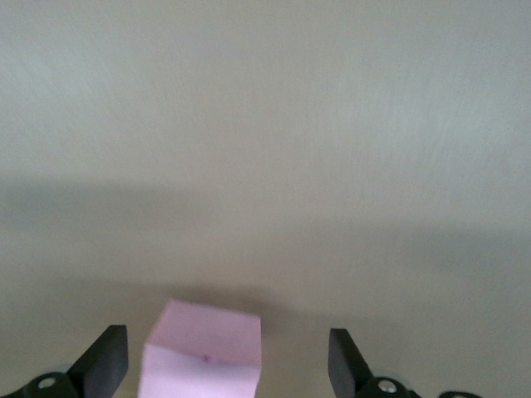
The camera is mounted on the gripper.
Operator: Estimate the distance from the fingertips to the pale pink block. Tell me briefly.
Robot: 0.8 in from the fingertips.
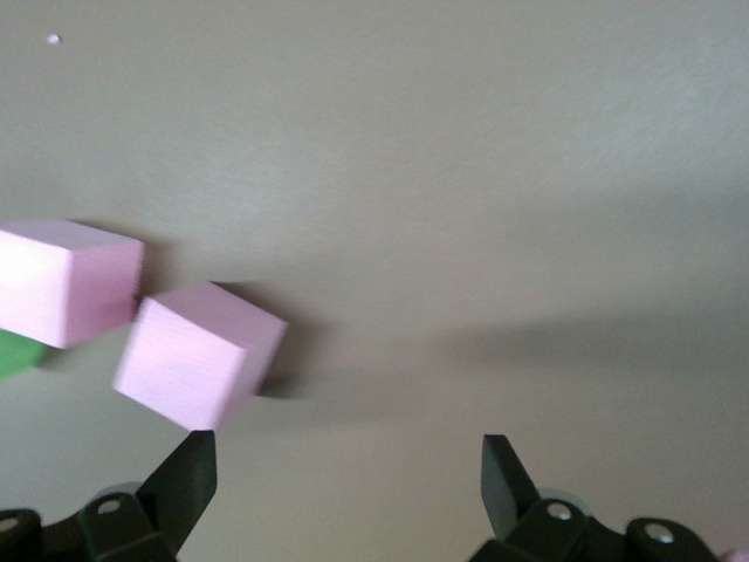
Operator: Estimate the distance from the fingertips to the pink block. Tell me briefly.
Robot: 4.7 in from the fingertips.
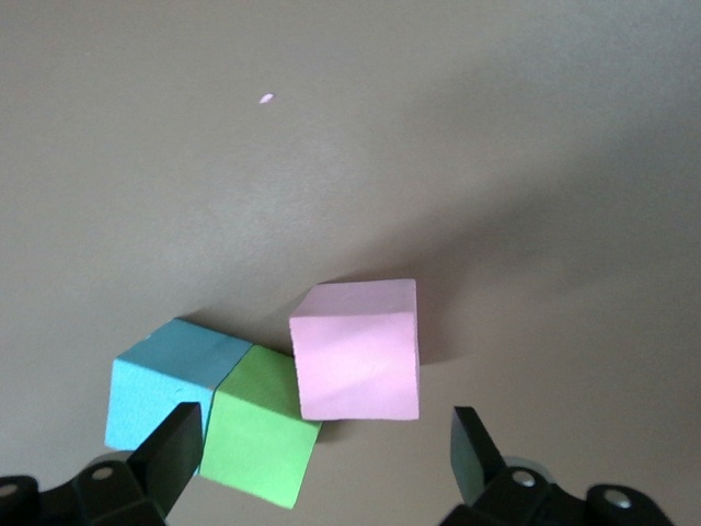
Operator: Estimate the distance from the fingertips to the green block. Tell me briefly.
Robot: 3.4 in from the fingertips.
